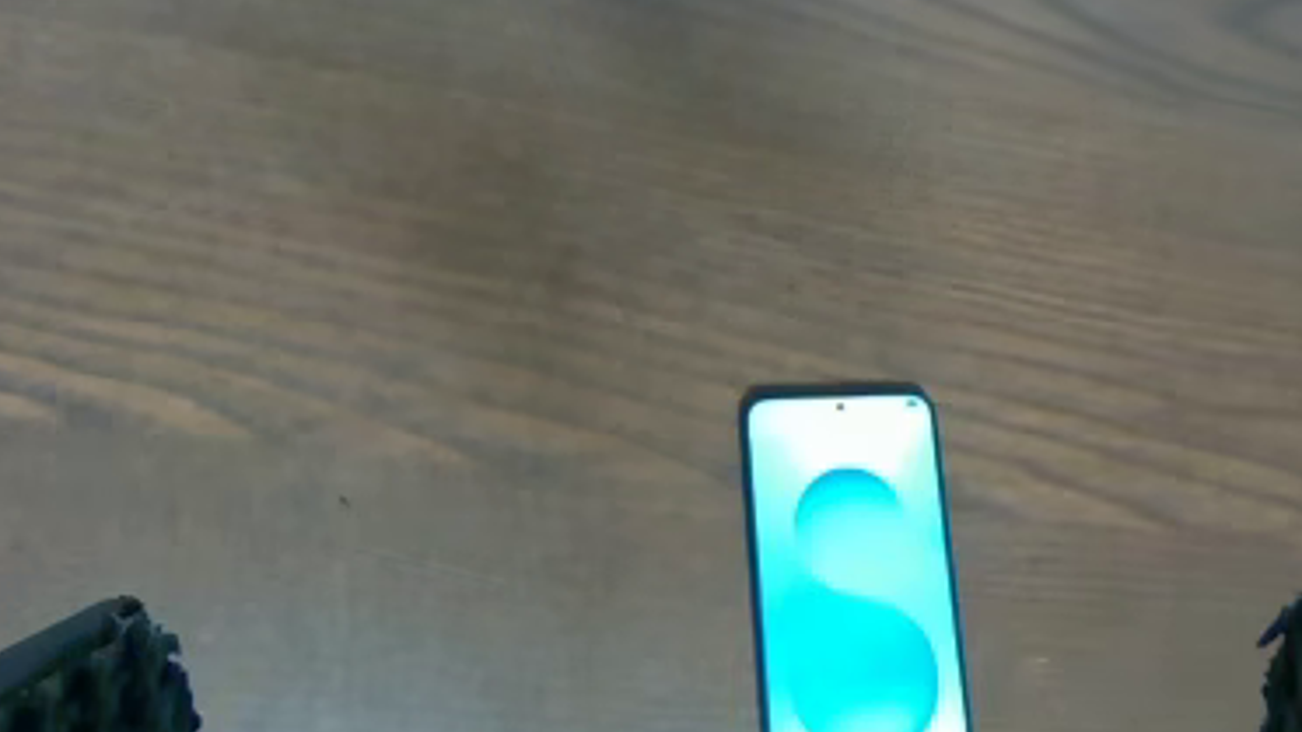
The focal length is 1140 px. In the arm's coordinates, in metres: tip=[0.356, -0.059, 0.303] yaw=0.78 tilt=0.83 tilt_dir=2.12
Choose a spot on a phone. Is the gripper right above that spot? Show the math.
Phone: at (855, 611)
Going straight down, the gripper lands at: (499, 682)
Gap right in the image ≈ 0.124 m
Gap up in the image ≈ 0.026 m
Image right, in the arm's axes = (cos(yaw), sin(yaw)) = (cos(0.78), sin(0.78)) = (0.711, 0.703)
Image up, in the arm's axes = (-sin(yaw), cos(yaw)) = (-0.703, 0.711)
Move = gap right · image right + gap up · image up = 0.124 · (0.711, 0.703) + 0.026 · (-0.703, 0.711) = (0.070, 0.106) m
Target = tip + move = (0.356, -0.059) + (0.070, 0.106) = (0.426, 0.047) m
Distance to move = √(0.070² + 0.106²) = 0.127 m
Lined up (within 0.02 m)? 0.127 ≥ 0.02, so no
